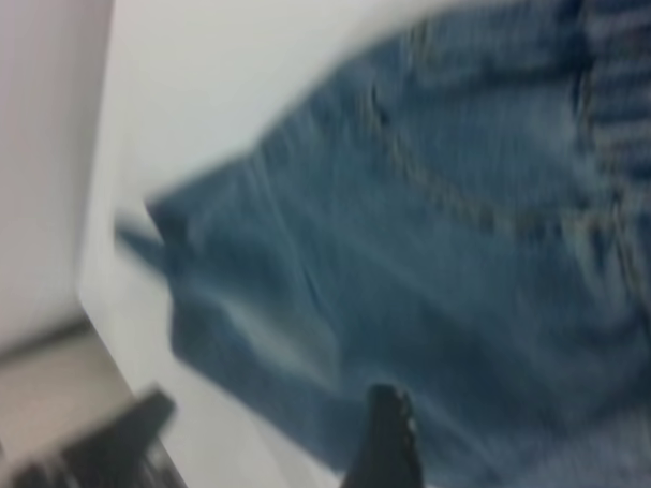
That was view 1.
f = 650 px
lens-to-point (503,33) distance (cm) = 20.1
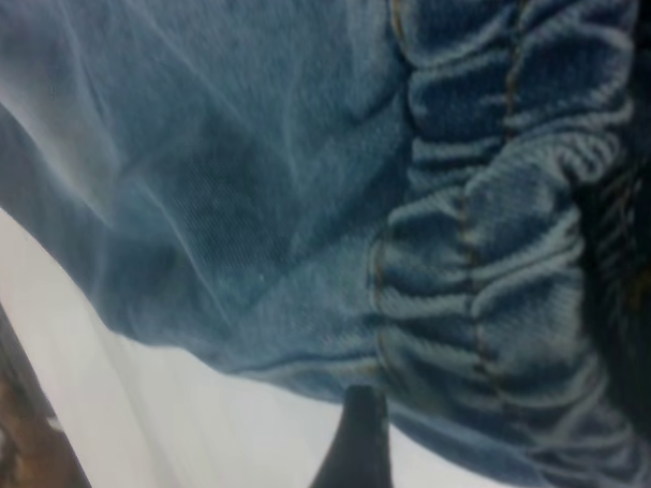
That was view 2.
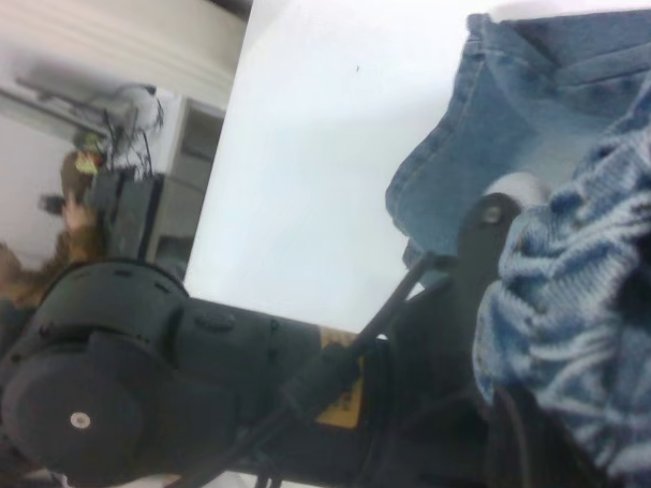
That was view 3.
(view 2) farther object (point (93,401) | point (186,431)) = point (93,401)
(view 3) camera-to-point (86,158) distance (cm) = 232.8
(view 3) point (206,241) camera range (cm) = 89.7
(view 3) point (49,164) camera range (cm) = 244.7
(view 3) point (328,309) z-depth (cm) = 57.6
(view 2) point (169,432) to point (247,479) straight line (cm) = 10.9
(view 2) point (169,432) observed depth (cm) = 46.9
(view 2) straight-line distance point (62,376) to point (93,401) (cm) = 9.7
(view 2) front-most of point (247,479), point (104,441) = point (247,479)
